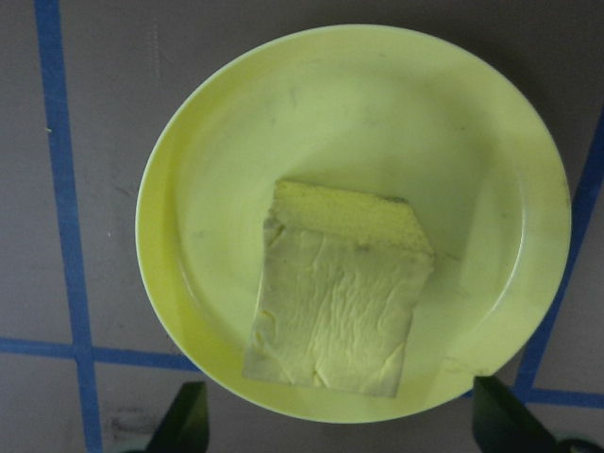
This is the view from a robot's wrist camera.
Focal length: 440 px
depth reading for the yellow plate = 18 cm
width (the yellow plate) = 18 cm
